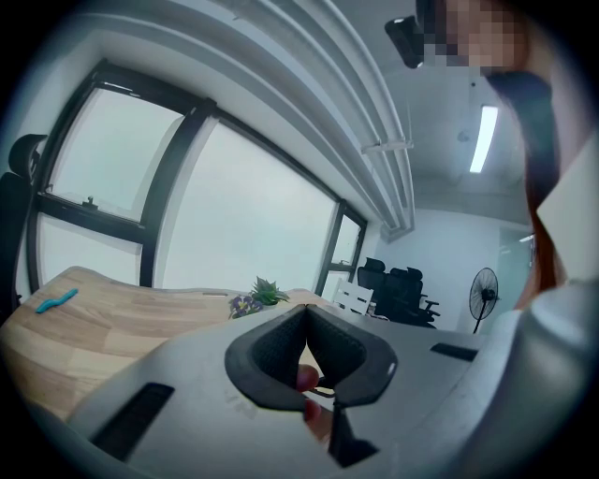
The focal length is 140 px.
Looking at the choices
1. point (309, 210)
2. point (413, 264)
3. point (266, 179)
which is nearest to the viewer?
point (266, 179)

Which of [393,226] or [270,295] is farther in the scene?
[393,226]

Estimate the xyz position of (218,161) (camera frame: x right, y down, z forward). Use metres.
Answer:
(-0.560, -0.528, 0.816)

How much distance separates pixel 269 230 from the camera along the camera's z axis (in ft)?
3.926

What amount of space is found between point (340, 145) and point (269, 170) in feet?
2.218

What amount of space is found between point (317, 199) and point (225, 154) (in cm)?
102.5

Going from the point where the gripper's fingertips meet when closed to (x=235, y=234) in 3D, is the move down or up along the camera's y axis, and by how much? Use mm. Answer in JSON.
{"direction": "up", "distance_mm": 84}

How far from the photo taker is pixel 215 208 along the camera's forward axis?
34.38 inches

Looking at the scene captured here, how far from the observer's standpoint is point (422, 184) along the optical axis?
253.7cm

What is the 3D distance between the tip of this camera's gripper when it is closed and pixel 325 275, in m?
1.698

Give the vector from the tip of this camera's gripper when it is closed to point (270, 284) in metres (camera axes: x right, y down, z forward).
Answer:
(-0.132, 0.141, 0.459)

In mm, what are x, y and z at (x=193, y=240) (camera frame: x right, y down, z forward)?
(-710, 16, 805)

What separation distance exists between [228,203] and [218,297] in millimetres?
643

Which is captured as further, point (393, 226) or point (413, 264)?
point (393, 226)

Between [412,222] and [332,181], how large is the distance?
6.487 ft

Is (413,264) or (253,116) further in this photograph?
(413,264)

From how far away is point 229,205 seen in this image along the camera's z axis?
936 mm

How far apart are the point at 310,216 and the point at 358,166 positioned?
2.475 feet

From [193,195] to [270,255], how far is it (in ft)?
2.554

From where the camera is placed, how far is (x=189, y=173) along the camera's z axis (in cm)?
70.7

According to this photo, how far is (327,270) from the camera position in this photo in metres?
1.734

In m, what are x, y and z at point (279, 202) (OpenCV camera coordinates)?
(-0.187, -0.318, 1.216)

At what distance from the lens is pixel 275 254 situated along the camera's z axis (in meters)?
1.285

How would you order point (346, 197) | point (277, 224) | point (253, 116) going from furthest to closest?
point (346, 197) > point (277, 224) > point (253, 116)

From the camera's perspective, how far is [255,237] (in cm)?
111.9

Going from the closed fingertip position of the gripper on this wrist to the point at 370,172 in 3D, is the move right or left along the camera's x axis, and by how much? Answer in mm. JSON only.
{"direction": "right", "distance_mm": 750}

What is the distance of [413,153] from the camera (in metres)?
2.031
